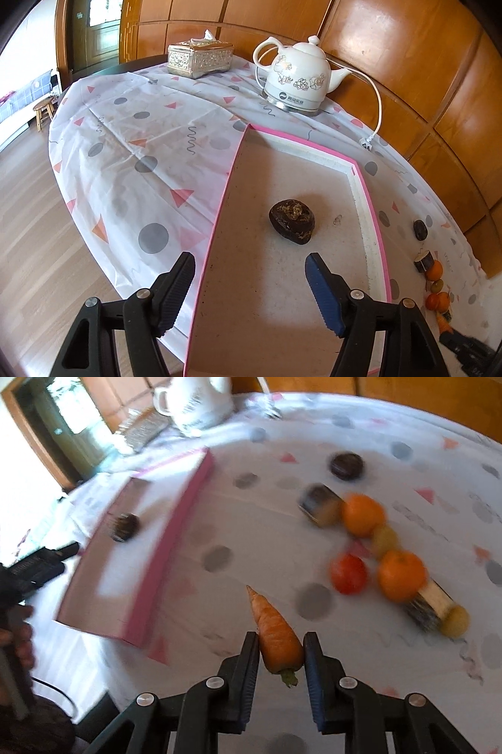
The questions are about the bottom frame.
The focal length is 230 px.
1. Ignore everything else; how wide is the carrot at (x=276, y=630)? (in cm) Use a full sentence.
In reality, the carrot at (x=276, y=630) is 1.8cm wide.
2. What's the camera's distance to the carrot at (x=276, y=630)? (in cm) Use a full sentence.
The estimated depth of the carrot at (x=276, y=630) from the camera is 11.2cm.
